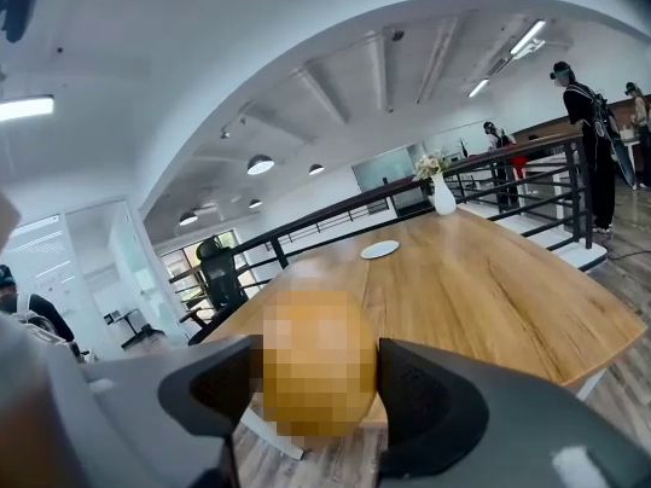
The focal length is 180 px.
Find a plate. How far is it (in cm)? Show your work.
Pixel: (379, 250)
Edges: (361, 255), (398, 243)
Apparent size = sqrt((398 - 361)^2 + (255 - 243)^2) = 39 px
Actual size: about 15.2 cm
Distance = focal length * actual size / apparent size = 180 * 15.2 / 39 = 70.2 cm
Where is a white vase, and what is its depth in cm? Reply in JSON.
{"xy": [443, 195], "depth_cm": 77.0}
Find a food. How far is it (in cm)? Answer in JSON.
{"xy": [318, 364], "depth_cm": 7.7}
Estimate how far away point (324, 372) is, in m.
0.076
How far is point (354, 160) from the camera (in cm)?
570.4
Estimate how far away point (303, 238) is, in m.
7.109
